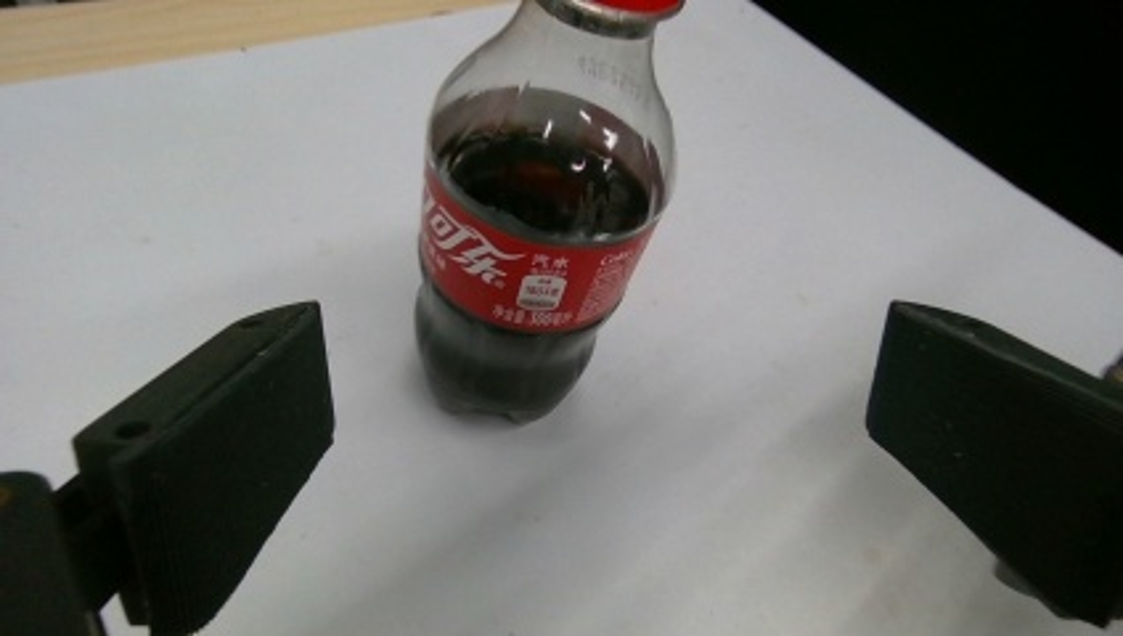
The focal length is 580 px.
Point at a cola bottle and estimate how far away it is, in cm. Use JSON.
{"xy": [536, 231], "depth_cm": 12.5}
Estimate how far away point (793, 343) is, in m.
0.26
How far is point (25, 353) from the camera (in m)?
0.18
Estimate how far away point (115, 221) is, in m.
0.22
